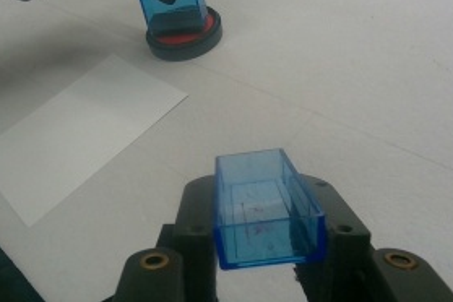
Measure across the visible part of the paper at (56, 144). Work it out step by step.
Actual size ≈ 14.4 cm
Opposite edges: (2, 190), (143, 73)
Size in pixels = √((143 − 2)² + (190 − 73)²) = 183 px
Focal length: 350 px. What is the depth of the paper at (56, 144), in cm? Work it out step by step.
Distance from the camera = focal length × actual size / size in pixels = 350 × 14.4 / 183 = 27.5 cm
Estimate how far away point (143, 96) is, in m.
0.286
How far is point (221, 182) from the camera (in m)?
0.114
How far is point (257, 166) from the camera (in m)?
0.124
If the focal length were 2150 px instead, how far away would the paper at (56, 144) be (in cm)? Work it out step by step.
Distance from the camera = focal length × actual size / size in pixels = 2150 × 14.4 / 183 = 169.2 cm
